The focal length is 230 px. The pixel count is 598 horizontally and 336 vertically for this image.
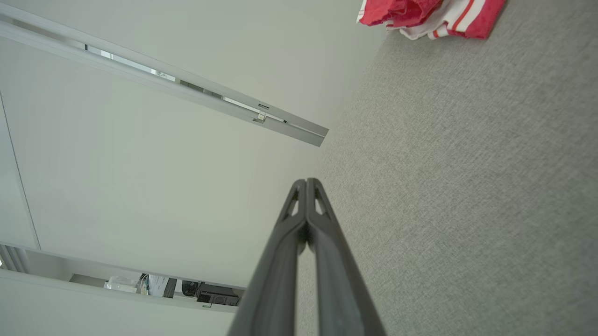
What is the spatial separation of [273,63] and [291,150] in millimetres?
307

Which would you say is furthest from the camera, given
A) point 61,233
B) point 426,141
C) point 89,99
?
point 61,233

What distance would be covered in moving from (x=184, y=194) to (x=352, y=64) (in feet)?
2.61

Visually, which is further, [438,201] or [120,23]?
[120,23]

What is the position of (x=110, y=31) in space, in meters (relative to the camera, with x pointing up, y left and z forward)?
(0.371, 0.517, 0.607)

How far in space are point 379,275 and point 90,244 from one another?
4.547 ft

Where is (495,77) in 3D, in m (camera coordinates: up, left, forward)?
(0.066, -0.146, 0.166)

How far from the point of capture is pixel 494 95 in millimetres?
164

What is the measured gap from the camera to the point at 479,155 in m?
0.16

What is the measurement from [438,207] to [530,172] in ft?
0.20

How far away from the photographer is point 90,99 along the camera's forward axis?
0.70 m

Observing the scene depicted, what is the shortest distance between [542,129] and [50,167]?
1.28m

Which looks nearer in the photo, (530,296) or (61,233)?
(530,296)

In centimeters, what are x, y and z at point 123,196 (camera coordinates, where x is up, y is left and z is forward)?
(-12.2, 71.2, 91.9)

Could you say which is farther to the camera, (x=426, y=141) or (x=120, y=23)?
(x=120, y=23)

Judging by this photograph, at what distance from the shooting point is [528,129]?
0.14m

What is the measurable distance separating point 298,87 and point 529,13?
0.61 m

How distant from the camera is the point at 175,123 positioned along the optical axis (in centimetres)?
76.7

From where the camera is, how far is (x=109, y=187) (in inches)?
34.96

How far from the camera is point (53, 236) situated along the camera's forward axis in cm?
101.3

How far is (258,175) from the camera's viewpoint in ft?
2.98

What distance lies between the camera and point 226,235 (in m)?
1.09

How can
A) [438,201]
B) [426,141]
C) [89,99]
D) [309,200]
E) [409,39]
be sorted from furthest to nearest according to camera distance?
[89,99] > [409,39] > [426,141] > [438,201] > [309,200]
